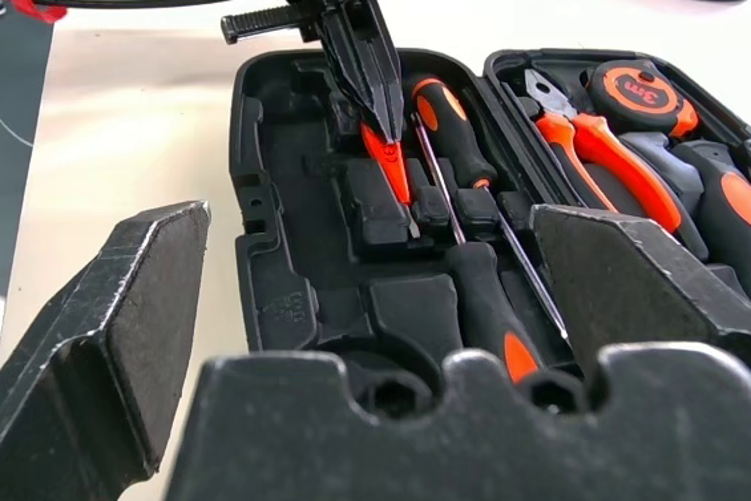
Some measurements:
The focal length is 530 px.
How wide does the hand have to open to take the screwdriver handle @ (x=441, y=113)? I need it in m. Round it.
approx. 0.02 m
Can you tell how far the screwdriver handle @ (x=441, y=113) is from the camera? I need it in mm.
approx. 270 mm
